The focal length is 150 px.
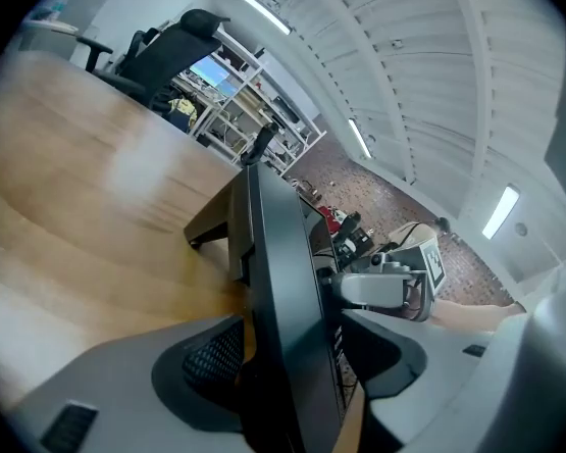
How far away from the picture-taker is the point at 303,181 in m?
5.408

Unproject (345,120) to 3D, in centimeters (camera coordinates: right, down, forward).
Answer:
(160.0, -283.1, 344.8)

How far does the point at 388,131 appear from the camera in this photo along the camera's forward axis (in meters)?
2.541

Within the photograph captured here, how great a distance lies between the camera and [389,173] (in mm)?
3423

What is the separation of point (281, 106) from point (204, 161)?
3.826m

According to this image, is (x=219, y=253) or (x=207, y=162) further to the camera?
(x=207, y=162)

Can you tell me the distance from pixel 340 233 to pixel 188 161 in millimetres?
2581

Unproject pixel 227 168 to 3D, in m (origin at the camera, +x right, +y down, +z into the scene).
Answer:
(-0.134, -0.140, 0.355)

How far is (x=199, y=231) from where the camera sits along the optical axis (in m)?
0.120

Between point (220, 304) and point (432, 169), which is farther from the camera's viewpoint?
point (432, 169)

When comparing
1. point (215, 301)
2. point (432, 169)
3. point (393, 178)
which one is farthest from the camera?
point (393, 178)

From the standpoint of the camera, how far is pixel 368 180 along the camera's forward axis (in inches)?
149.13

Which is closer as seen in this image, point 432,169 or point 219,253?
point 219,253

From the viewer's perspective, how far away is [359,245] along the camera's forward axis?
3.031 metres

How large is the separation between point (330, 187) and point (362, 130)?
186.3cm

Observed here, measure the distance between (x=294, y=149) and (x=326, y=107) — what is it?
4.578ft

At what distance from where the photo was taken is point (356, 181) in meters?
4.034

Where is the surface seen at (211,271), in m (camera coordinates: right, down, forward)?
(-0.066, 0.041, 0.132)

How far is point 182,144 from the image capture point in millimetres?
255

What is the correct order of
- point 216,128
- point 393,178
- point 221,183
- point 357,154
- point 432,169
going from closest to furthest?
1. point 221,183
2. point 432,169
3. point 216,128
4. point 393,178
5. point 357,154

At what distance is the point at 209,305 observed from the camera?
0.351 feet

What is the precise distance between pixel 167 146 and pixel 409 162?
392.0 centimetres

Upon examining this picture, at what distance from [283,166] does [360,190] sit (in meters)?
2.178
